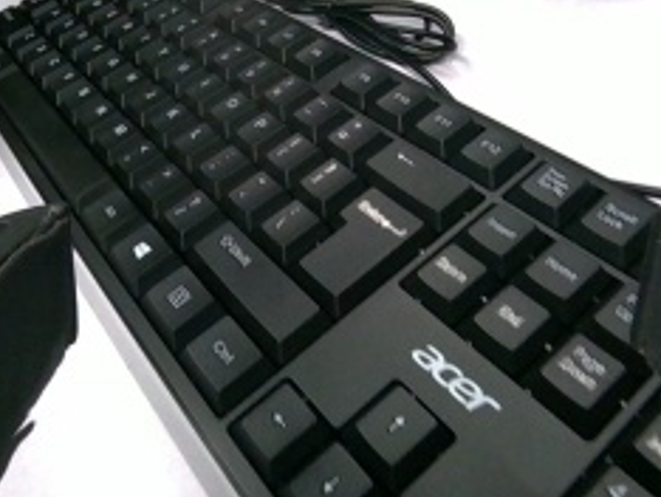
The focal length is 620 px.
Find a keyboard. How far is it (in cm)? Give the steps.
Location: (362, 261)
Edge pixels: (180, 400), (558, 153)
Size in the image = √((558 − 180)² + (400 − 153)²) = 452 px
Physical size ≈ 12.7 cm
Distance = focal length × physical size / size in the image = 620 × 12.7 / 452 = 17.4 cm
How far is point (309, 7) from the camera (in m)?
0.293
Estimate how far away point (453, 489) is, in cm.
12.6
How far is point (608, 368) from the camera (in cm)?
13.3
